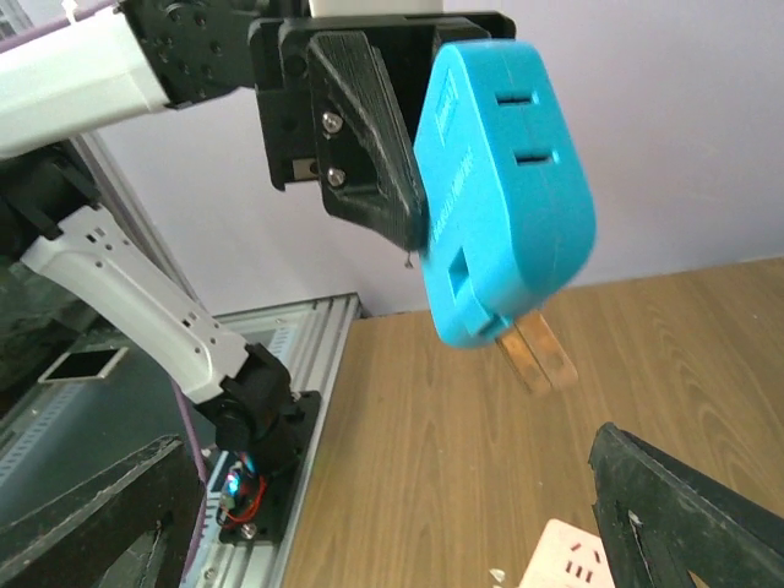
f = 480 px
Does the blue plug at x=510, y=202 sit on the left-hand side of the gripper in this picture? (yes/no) No
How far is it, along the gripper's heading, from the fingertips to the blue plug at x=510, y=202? Approximately 0.008 m.
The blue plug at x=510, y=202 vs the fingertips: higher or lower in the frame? Higher.
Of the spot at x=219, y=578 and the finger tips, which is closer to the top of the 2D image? The finger tips.
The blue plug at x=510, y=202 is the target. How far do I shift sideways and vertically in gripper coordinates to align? Right: 0.019 m, up: 0.050 m.
